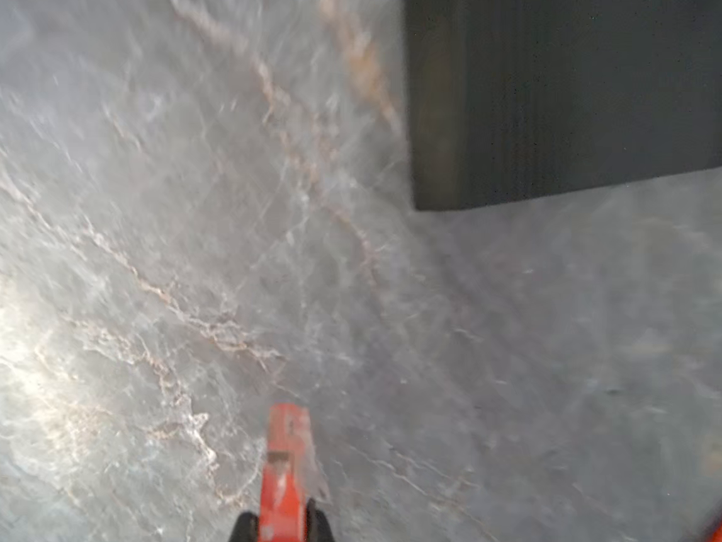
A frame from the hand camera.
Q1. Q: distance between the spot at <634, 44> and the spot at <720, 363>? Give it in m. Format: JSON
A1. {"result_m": 0.155}

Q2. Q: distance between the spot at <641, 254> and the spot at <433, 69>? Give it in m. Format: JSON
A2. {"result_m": 0.121}

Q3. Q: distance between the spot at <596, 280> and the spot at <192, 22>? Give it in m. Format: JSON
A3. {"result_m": 0.174}

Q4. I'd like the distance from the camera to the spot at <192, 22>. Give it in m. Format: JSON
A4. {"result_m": 0.119}

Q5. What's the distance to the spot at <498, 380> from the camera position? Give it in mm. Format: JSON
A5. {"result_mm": 182}

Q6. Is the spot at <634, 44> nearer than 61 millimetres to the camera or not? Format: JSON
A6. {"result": false}

